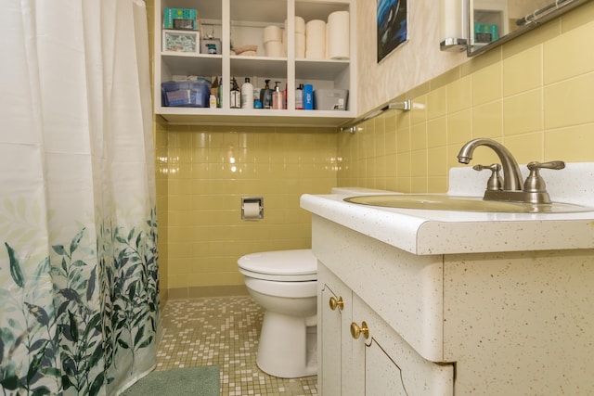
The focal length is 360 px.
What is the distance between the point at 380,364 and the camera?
2.00 feet

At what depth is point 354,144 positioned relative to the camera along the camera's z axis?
2107 millimetres

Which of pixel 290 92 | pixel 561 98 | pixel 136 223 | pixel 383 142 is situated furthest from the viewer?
pixel 290 92

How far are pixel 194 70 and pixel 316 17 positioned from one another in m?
0.83

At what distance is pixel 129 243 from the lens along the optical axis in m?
1.39

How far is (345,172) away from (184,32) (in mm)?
1229

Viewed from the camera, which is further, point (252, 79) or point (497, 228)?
point (252, 79)

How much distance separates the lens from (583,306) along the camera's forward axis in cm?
48

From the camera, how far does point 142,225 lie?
4.74 ft

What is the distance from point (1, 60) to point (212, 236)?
5.60 feet

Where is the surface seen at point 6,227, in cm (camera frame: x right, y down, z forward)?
(-63, 6, 77)

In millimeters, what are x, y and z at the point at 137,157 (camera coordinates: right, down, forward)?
(-632, -162, 1414)

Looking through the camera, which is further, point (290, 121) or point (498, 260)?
point (290, 121)

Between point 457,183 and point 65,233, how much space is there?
115cm

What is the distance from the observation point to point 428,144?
4.25 ft

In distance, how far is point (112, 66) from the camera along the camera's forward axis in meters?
1.29

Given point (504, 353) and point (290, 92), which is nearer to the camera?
point (504, 353)

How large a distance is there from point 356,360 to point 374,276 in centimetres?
24

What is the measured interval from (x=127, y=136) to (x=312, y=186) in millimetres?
1334

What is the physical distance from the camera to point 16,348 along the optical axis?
2.64ft

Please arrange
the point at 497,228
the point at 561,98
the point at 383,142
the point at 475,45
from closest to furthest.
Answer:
the point at 497,228
the point at 561,98
the point at 475,45
the point at 383,142

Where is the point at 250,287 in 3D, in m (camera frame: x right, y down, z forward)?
(-0.20, 0.38, 1.52)

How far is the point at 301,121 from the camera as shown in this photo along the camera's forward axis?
228cm
